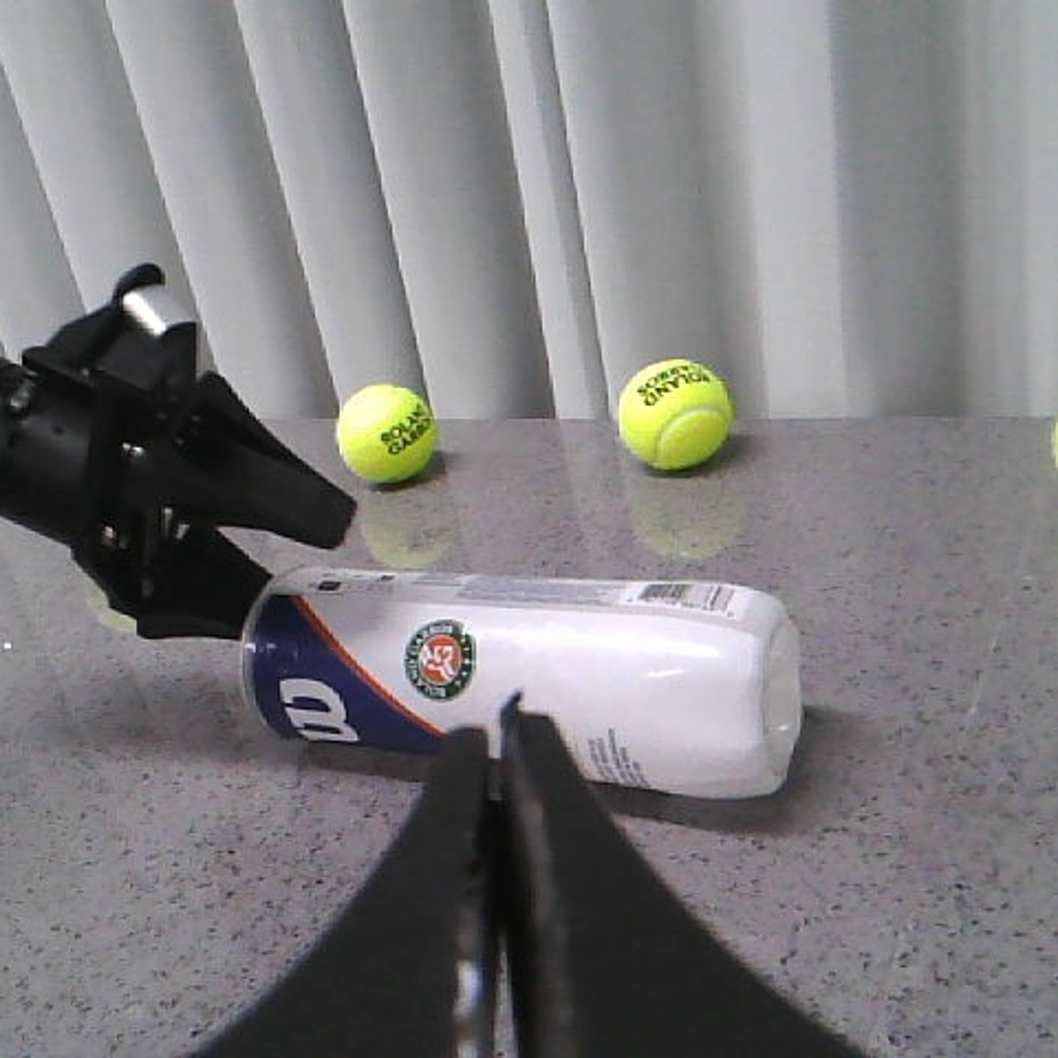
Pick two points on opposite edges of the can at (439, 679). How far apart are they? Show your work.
Actual span ~ 21.0 cm
Edges: (244, 672), (799, 692)
Span in pixels = sqrt((799 - 244)**2 + (692 - 672)**2) = 555 px
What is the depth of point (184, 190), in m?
0.899
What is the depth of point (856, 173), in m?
0.632
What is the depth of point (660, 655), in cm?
35.5
